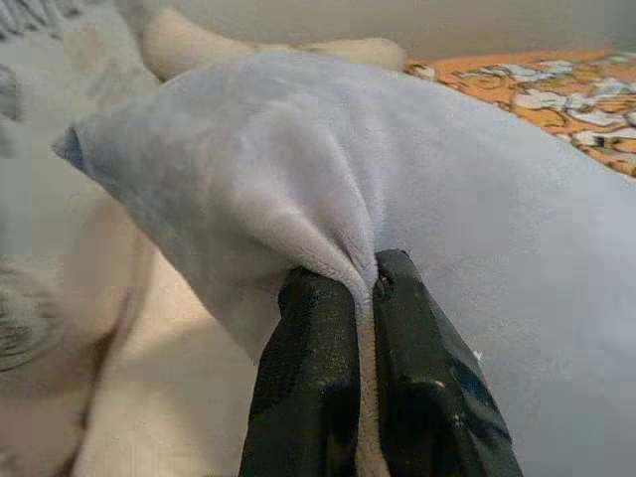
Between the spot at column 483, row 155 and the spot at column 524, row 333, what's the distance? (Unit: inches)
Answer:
2.4in
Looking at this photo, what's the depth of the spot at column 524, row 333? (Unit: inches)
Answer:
3.8in
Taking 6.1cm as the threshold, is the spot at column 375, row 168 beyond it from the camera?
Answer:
Yes
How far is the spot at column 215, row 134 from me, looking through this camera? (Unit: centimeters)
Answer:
13.5cm
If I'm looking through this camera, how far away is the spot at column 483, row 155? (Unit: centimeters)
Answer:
13.1cm
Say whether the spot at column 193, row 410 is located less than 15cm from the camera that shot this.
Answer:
No
